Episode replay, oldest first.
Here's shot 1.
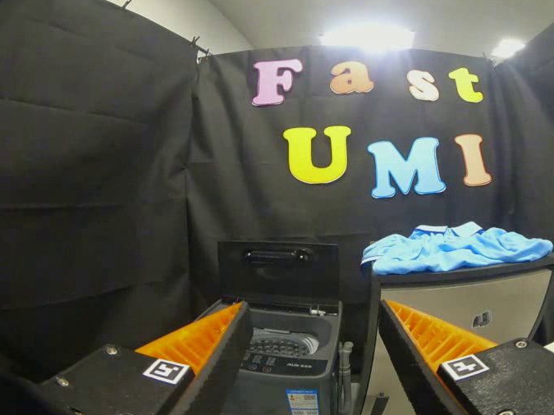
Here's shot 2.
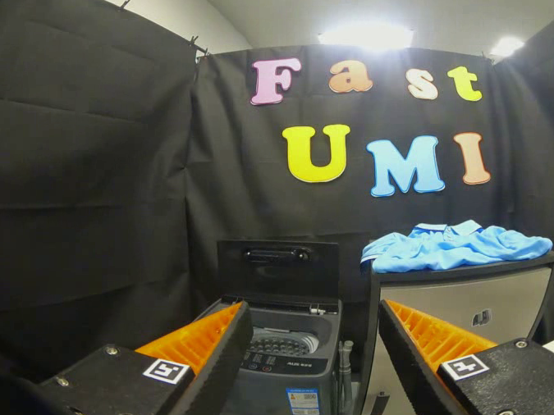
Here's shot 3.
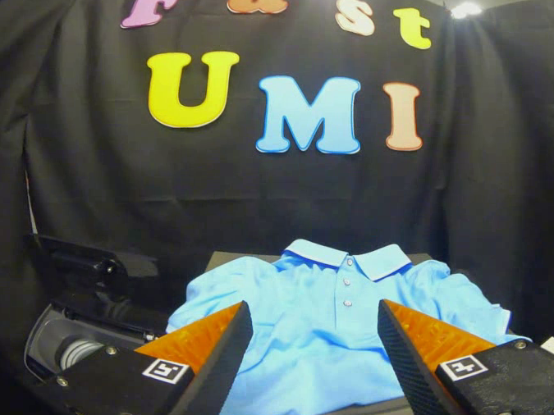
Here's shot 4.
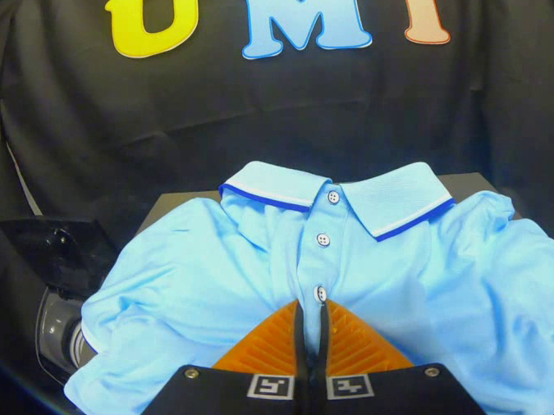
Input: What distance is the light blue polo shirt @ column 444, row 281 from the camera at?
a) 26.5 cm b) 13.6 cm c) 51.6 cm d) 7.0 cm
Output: b) 13.6 cm
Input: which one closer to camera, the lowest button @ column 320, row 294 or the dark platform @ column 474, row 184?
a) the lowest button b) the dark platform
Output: a) the lowest button
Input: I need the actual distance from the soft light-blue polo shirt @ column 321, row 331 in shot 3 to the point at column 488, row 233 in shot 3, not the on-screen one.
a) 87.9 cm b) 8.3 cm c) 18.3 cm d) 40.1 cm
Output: a) 87.9 cm
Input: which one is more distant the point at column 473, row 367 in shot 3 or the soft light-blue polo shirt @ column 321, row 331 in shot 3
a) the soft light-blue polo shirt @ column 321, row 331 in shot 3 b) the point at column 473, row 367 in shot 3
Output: a) the soft light-blue polo shirt @ column 321, row 331 in shot 3
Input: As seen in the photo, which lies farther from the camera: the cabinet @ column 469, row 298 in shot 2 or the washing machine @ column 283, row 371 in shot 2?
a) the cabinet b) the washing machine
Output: b) the washing machine
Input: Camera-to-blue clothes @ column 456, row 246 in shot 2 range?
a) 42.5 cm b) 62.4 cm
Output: a) 42.5 cm
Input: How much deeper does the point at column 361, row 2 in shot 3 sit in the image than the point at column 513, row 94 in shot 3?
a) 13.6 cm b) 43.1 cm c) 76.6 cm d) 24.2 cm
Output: a) 13.6 cm
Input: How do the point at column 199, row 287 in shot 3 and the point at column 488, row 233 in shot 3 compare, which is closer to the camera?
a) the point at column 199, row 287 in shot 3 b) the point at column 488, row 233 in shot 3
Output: a) the point at column 199, row 287 in shot 3
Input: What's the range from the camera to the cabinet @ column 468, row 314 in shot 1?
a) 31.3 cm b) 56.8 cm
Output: a) 31.3 cm
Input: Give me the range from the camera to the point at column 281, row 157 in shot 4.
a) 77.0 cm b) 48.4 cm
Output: a) 77.0 cm
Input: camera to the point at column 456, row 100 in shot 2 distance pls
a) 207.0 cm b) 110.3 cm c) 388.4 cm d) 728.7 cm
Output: b) 110.3 cm
